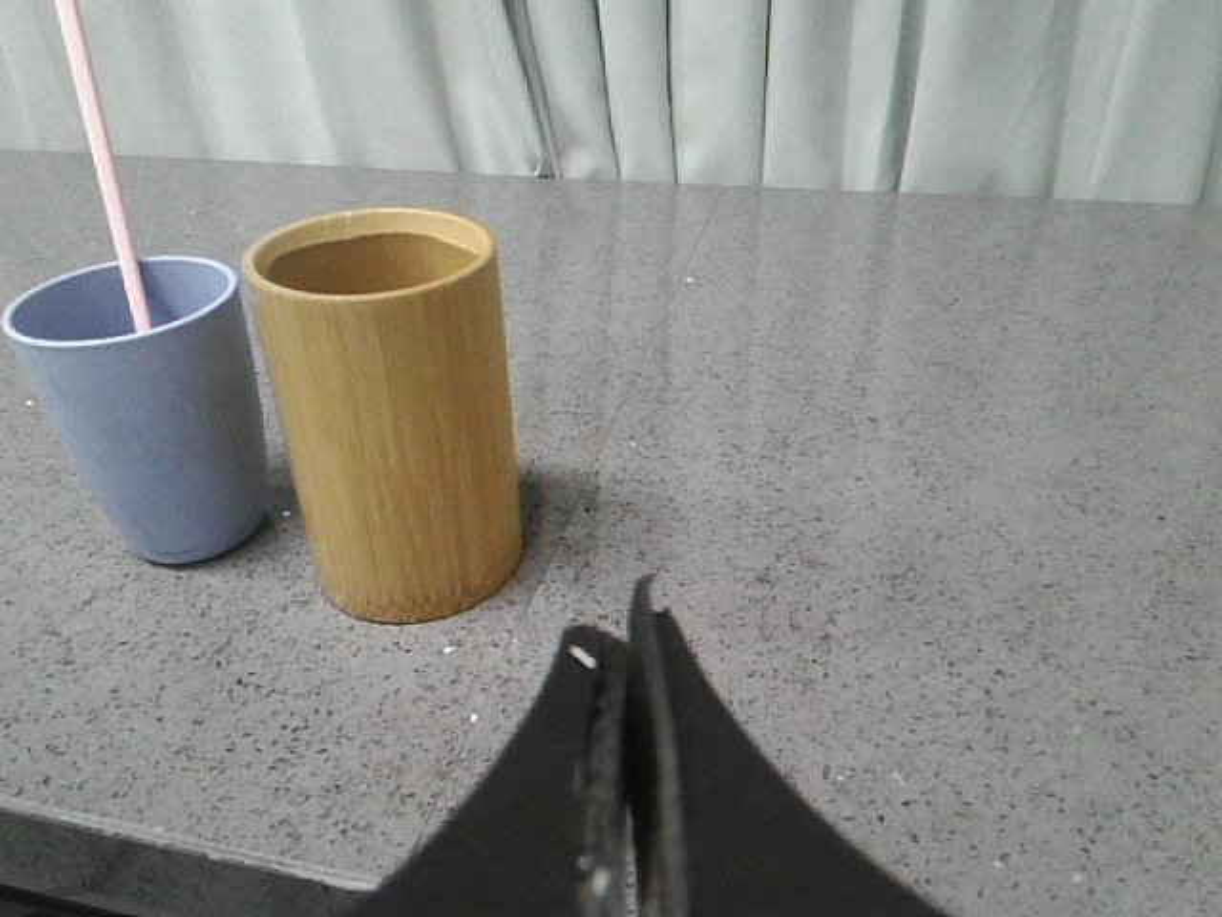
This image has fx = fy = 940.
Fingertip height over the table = 0.151 metres
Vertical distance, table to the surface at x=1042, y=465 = 0.000 metres
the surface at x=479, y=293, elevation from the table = 0.120 metres
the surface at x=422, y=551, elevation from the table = 0.033 metres
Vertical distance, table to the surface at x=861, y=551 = 0.000 metres
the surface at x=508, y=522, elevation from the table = 0.026 metres
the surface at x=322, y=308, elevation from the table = 0.126 metres
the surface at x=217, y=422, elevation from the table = 0.063 metres
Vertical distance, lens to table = 0.240 metres
